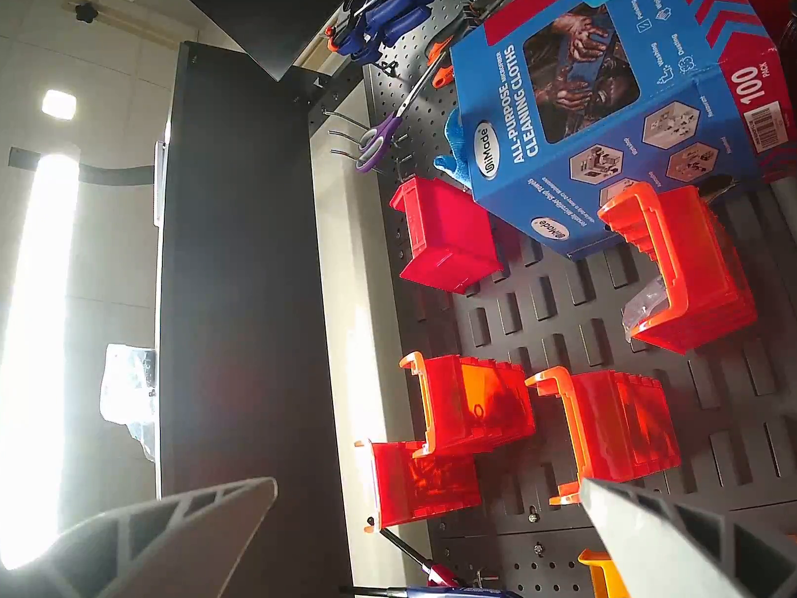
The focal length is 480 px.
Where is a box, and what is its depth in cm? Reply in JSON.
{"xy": [633, 67], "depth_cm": 30.7}
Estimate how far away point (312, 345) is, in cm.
85.0
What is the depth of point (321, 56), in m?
1.03
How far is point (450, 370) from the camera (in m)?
0.48
